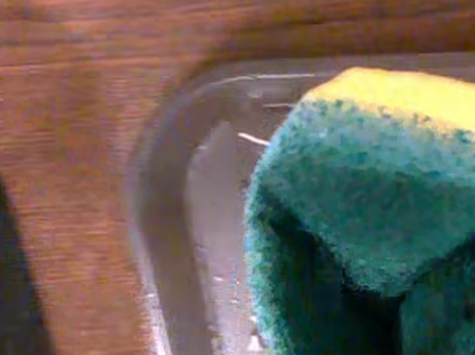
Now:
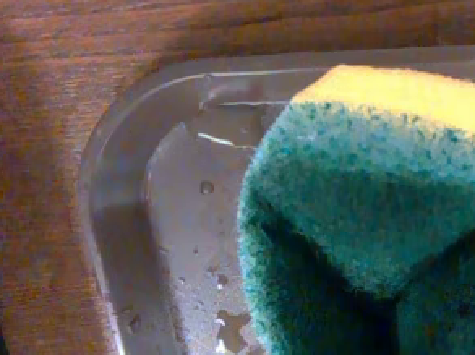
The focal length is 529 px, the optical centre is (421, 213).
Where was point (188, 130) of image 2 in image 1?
[231, 130]
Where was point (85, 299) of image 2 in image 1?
[127, 292]
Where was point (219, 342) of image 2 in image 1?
[253, 339]
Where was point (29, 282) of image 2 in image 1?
[75, 275]
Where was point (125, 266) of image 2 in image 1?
[165, 262]
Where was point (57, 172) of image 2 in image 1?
[104, 169]
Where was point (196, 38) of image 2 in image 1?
[241, 40]
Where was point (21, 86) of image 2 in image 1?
[74, 85]
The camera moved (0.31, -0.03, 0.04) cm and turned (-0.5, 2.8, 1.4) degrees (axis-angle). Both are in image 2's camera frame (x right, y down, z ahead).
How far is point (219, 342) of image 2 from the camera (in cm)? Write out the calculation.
In image 1: (253, 339)
Lens distortion: small
Corrected for the turn = (253, 339) rotated by (0.5, -2.8, -1.4) degrees = (228, 341)
Disparity in x = 228 − 219 = 9 px, too small to triangulate
Estimated depth ≈ 19.6 cm
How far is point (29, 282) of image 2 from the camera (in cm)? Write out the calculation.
In image 1: (75, 275)
Lens distortion: small
Corrected for the turn = (75, 275) rotated by (0.5, -2.8, -1.4) degrees = (39, 281)
Disparity in x = 39 − 29 = 10 px
Pixels from centre = 39 − 421 = -382 px
Depth = (focal length × move right − pixels from centre × move ahead) / disparity = (529 × 0.31 − (-382) × 0.04) / 10 = (163.99 − (-15.28)) / 10 = 179.27 / 10 = 17.9 cm
